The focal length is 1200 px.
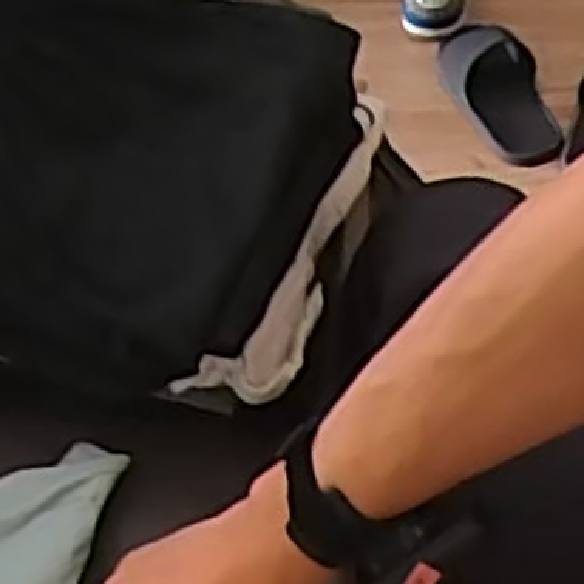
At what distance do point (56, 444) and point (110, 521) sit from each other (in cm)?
6.1

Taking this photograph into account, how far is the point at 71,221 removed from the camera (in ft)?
2.19

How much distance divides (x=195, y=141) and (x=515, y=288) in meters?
0.32

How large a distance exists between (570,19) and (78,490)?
1251 mm

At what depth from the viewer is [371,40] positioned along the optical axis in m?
1.65

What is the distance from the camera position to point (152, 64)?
0.74 m

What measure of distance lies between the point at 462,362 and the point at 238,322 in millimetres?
195

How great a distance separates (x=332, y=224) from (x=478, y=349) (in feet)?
1.08

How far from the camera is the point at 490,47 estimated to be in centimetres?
153.8

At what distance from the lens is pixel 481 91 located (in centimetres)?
153.3

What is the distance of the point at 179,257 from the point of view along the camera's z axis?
652 mm

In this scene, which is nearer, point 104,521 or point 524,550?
point 524,550

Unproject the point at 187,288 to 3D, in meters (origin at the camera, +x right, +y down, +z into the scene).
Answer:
(-0.055, -0.001, 0.639)

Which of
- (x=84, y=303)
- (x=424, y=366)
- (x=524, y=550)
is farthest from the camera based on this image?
(x=84, y=303)

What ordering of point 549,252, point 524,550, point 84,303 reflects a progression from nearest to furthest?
point 549,252
point 524,550
point 84,303

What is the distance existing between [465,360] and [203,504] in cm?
26.9

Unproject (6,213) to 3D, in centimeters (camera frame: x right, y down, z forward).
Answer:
(-15.6, -4.2, 67.5)

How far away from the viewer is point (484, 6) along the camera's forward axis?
1.74 m

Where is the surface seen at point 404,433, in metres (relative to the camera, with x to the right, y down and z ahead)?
(0.046, 0.058, 0.485)

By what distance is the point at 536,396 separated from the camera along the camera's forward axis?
17.61 inches

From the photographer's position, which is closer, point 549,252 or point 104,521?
point 549,252

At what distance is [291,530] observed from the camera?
1.723ft
